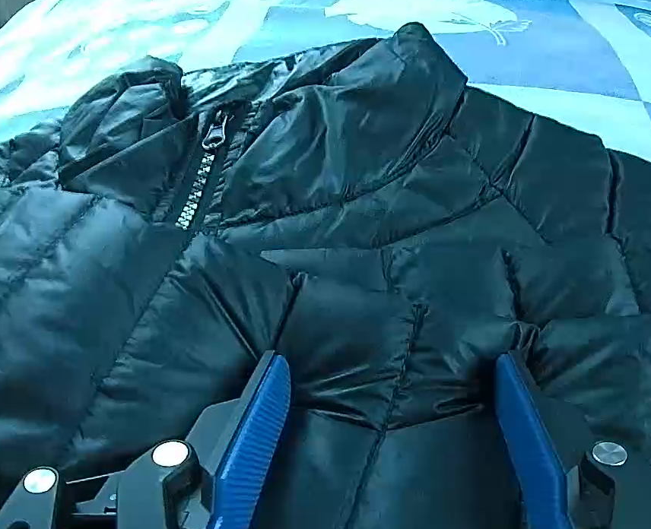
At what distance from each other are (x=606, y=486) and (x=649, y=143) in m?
0.19

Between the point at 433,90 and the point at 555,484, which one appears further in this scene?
the point at 433,90

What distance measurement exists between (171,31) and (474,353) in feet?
1.18

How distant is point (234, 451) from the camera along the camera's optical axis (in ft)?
0.25

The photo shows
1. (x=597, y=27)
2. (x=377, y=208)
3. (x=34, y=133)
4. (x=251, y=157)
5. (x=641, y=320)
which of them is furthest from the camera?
(x=597, y=27)

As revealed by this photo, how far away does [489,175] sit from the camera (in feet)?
0.51

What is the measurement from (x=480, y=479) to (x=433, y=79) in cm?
15.7

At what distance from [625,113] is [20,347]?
10.80 inches

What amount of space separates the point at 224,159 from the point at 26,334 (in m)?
0.10

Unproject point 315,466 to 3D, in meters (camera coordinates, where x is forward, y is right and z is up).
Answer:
(0.104, -0.003, -0.048)

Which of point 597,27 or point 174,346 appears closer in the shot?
point 174,346

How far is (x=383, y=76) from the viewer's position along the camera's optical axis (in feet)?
0.62

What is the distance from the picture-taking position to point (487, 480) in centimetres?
9.4

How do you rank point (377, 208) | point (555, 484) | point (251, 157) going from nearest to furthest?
point (555, 484) → point (377, 208) → point (251, 157)

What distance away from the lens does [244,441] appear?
3.20 inches

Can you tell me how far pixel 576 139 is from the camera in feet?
0.53

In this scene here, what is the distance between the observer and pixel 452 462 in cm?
9.8

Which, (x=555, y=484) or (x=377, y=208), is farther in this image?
(x=377, y=208)

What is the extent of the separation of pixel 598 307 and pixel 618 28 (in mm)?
275

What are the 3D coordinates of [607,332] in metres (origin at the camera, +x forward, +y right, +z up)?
(0.105, 0.073, -0.018)

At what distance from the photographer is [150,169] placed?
18.7 centimetres

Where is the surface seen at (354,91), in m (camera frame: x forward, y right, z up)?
(0.186, 0.011, 0.072)

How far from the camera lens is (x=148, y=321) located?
0.409 feet
